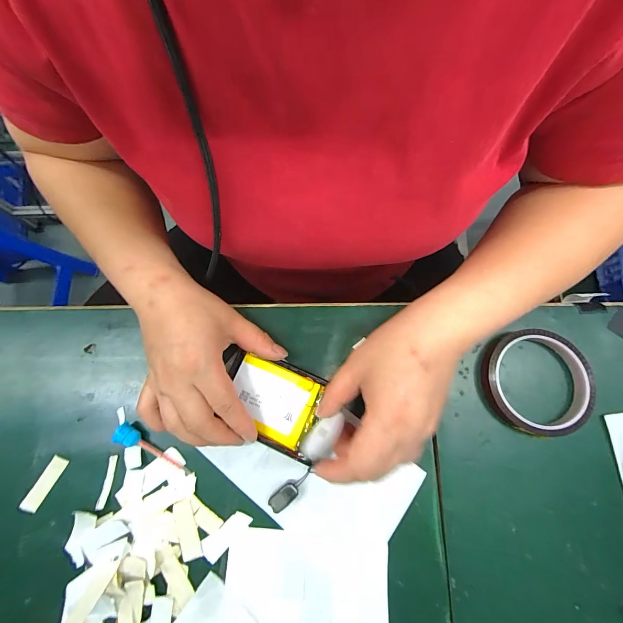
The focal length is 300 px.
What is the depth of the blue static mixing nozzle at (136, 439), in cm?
27.2
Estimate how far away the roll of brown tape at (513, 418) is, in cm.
27.7
